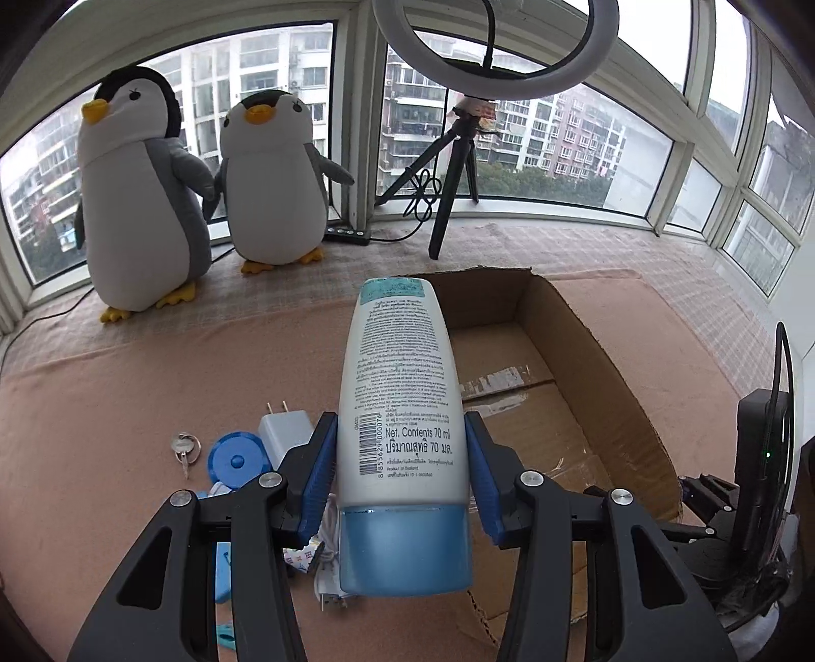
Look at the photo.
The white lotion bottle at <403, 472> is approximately 4.4 centimeters in width.
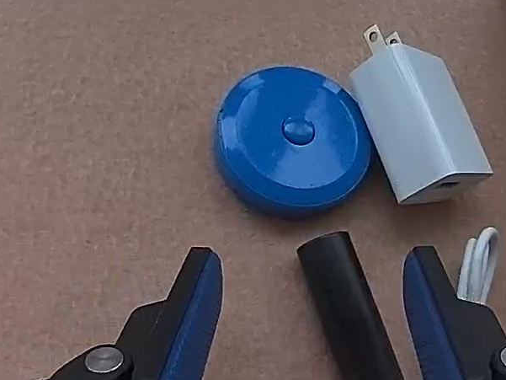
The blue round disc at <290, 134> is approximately 4.8 centimeters in width.
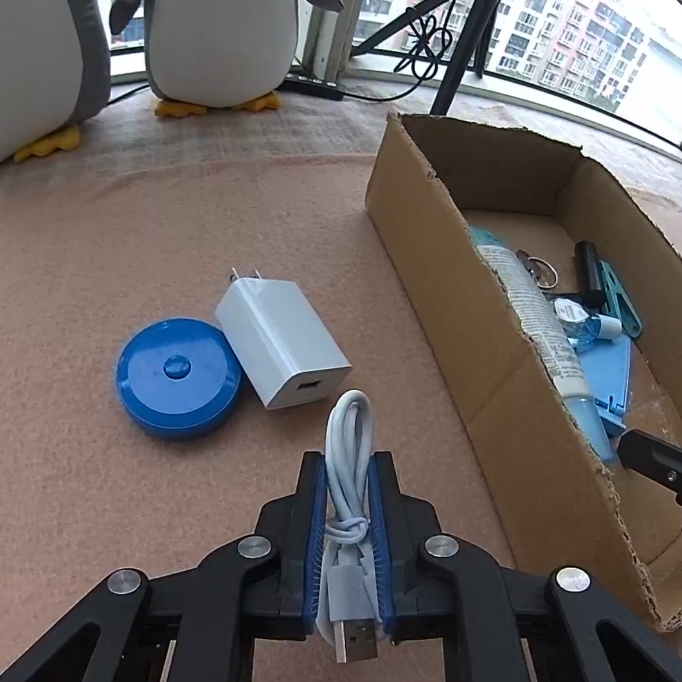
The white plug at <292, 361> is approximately 3.4 centimeters in width.
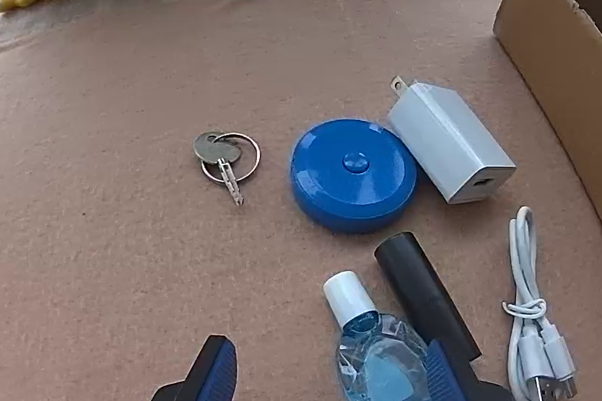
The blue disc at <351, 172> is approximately 4.8 centimeters in width.
